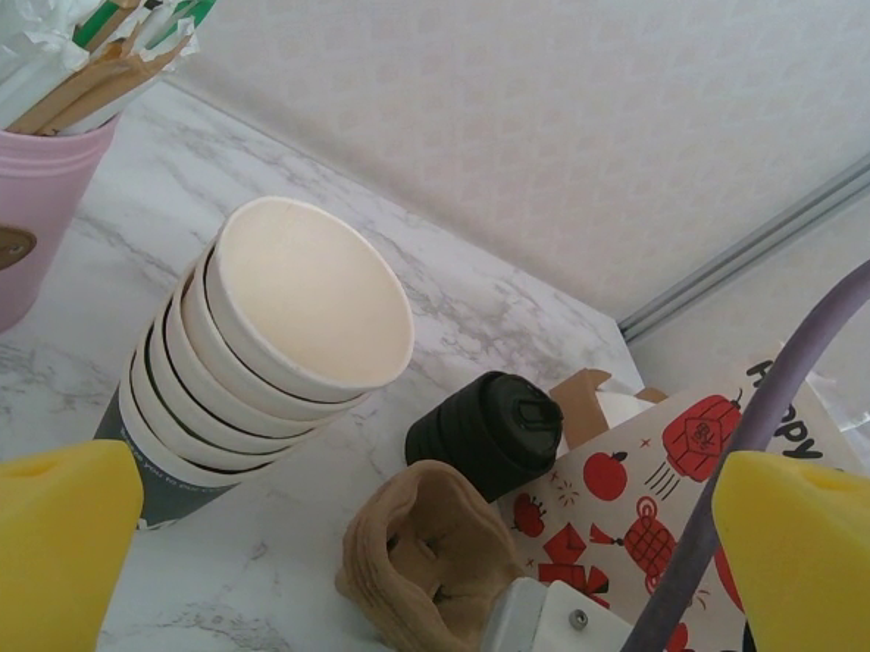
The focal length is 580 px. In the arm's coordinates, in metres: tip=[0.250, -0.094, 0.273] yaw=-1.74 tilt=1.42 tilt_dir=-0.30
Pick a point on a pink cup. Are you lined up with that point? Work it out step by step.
Pink cup: at (21, 185)
Where the gripper would land if it went straight down: below the picture
Error right in the picture ≈ -0.109 m
Error up in the picture ≈ 0.152 m
Picture right, in the arm's axes = (cos(yaw), sin(yaw)) = (cos(-1.74), sin(-1.74)) = (-0.168, -0.986)
Picture up, in the arm's axes = (-sin(yaw), cos(yaw)) = (0.986, -0.168)
Move = error right × picture right + error up × picture up = -0.109 × (-0.168, -0.986) + 0.152 × (0.986, -0.168) = (0.168, 0.082) m
Target = tip + move = (0.250, -0.094) + (0.168, 0.082) = (0.418, -0.012) m
Distance to move = √(0.168² + 0.082²) = 0.187 m
Lined up (within 0.02 m)? 0.187 ≥ 0.02, so no
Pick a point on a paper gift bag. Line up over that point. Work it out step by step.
Paper gift bag: at (598, 523)
Where the gripper would land if it went straight down: below the picture
Error right in the picture ≈ 0.310 m
Error up in the picture ≈ 0.165 m
Picture right, in the arm's axes = (cos(yaw), sin(yaw)) = (cos(-1.74), sin(-1.74)) = (-0.168, -0.986)
Picture up, in the arm's axes = (-sin(yaw), cos(yaw)) = (0.986, -0.168)
Move = error right × picture right + error up × picture up = 0.310 × (-0.168, -0.986) + 0.165 × (0.986, -0.168) = (0.111, -0.333) m
Target = tip + move = (0.250, -0.094) + (0.111, -0.333) = (0.361, -0.427) m
Distance to move = √(0.111² + (-0.333)²) = 0.351 m
Lined up before moving (within 0.02 m)? 0.351 ≥ 0.02, so no
